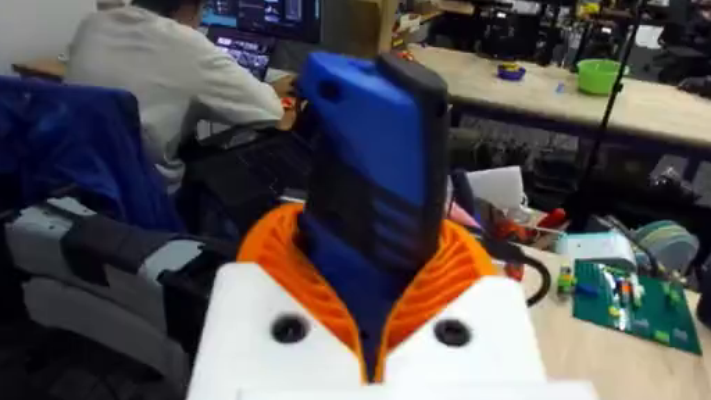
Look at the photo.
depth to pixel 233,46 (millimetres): 1958
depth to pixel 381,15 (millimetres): 2253
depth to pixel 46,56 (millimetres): 2073
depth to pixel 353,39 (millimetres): 2325
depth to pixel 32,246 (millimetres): 432
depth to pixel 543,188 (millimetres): 2576
